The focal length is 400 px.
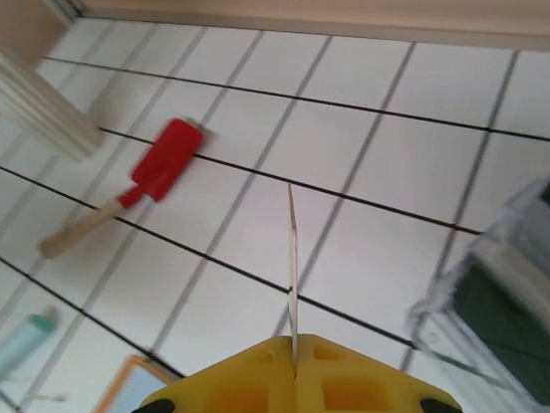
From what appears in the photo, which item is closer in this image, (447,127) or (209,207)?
(447,127)

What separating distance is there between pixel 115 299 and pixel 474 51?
43.2 centimetres

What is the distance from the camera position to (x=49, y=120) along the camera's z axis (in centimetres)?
45.7

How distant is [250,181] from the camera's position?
40.6cm

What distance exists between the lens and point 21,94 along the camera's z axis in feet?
1.391

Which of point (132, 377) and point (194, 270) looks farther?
point (194, 270)

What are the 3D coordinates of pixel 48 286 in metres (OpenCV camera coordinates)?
(-0.244, 0.087, 0.431)

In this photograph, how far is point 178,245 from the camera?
1.315ft

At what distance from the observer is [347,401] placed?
2.73 inches

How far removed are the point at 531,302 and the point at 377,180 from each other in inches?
6.90

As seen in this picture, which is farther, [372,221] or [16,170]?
[16,170]

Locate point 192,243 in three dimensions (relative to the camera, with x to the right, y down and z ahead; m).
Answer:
(-0.081, 0.037, 0.393)

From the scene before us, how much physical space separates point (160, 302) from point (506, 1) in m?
0.438

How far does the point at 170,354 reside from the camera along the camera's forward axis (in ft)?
1.131

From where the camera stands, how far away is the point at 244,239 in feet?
1.230

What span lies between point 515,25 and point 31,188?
595 millimetres

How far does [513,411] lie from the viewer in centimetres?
24.3
